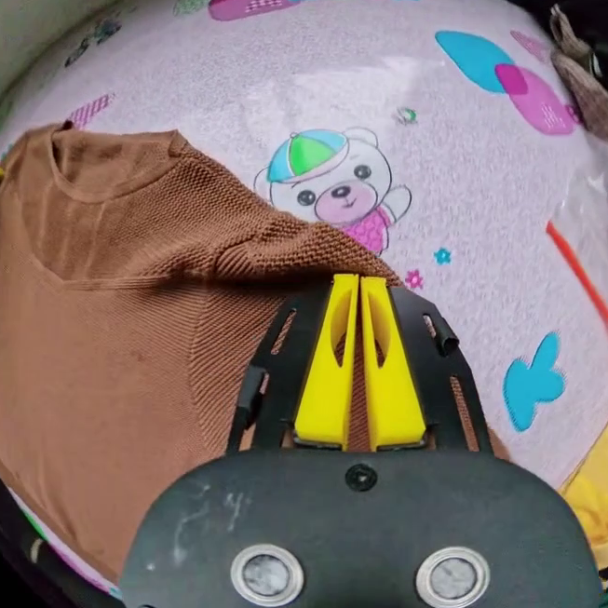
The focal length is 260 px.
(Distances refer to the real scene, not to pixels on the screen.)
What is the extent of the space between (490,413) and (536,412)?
6.7 centimetres

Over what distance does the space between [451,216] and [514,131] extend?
16.2cm

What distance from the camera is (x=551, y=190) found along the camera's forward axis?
0.186 metres

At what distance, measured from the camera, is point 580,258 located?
183 millimetres

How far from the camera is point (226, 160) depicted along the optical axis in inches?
8.09

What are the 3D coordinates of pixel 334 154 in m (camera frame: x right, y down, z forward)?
(0.022, -0.127, 0.199)

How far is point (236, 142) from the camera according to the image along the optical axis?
0.673ft

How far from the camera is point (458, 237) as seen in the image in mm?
191

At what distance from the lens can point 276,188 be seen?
0.202 m

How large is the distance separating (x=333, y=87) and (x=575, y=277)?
13.31 inches

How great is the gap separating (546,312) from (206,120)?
15.33 inches

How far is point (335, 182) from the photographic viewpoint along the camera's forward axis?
0.199m

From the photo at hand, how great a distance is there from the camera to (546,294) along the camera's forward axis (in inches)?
7.34

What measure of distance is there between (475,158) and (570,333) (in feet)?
0.723

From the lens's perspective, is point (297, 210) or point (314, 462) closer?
point (314, 462)

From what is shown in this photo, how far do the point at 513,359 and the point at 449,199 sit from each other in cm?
16.3

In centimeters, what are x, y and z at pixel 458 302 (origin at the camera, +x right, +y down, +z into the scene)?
(12.7, 0.1, 19.1)

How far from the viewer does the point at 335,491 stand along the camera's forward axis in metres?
0.046

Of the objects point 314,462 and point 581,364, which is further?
point 581,364

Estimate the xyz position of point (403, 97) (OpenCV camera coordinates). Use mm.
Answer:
(91, -208, 196)
